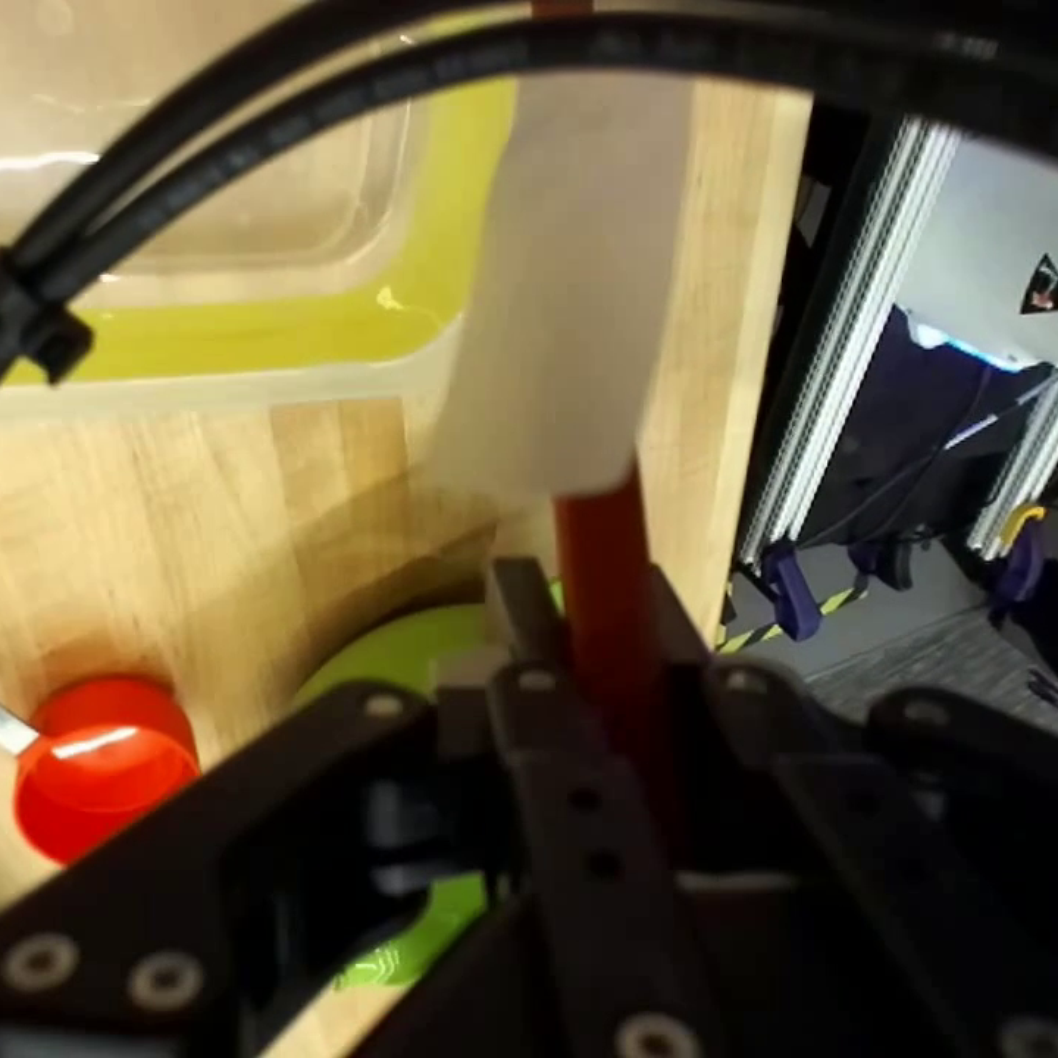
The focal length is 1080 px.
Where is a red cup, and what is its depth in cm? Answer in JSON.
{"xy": [106, 761], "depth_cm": 44.3}
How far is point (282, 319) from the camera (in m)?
0.361
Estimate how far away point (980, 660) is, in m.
3.421
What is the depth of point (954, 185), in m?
0.681
